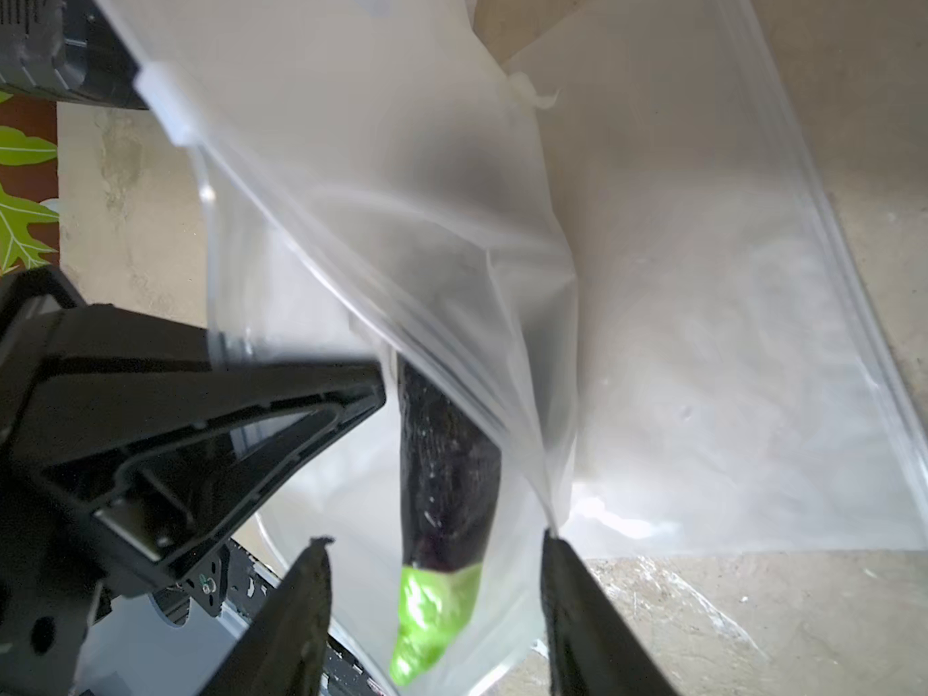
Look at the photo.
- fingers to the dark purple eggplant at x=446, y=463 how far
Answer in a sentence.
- The distance separating the dark purple eggplant at x=446, y=463 from the fingertips is 1.2 in.
